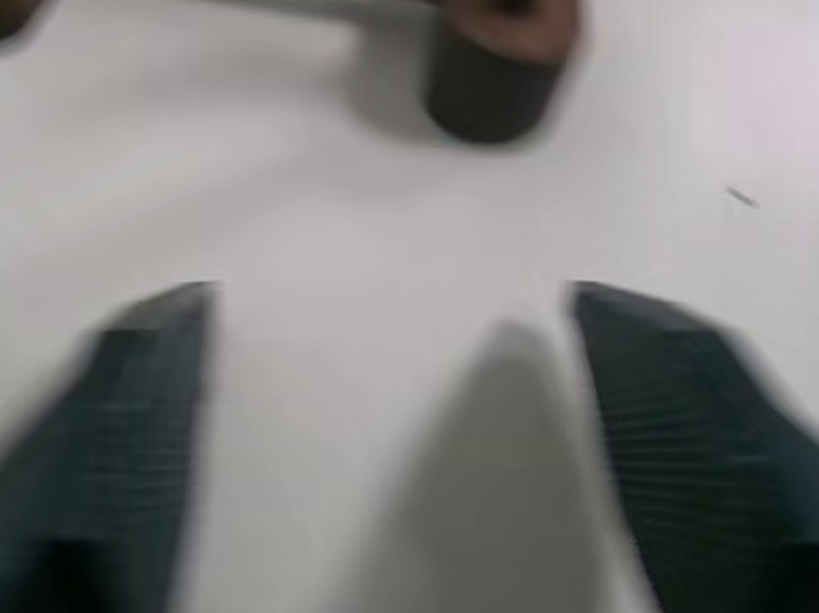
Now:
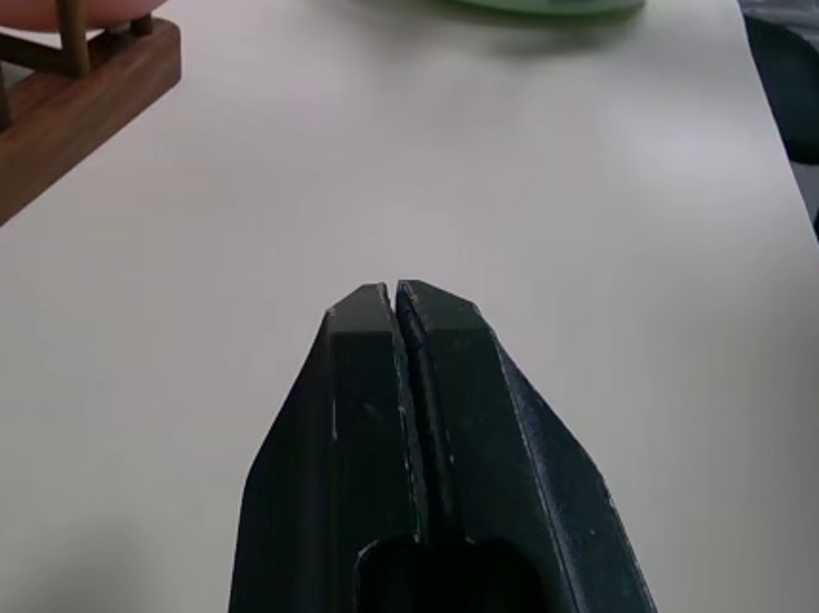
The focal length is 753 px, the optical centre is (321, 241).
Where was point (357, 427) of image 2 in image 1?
on the gripper
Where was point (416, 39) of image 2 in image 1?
out of view
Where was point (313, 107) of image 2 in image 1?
out of view
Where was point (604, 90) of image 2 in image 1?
out of view
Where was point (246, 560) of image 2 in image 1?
on the gripper
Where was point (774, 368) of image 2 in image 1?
out of view
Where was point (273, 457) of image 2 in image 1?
on the gripper
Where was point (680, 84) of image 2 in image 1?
out of view
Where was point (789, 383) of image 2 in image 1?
out of view
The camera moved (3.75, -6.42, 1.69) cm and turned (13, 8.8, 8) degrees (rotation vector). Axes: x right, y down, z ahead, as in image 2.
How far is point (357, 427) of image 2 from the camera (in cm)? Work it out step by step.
Match in image 1: it moves with the camera, so can't triangulate
Estimated depth ≈ 6.7 cm
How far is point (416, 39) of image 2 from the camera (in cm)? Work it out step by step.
Match in image 1: out of view, so can't triangulate
Estimated depth ≈ 32.4 cm
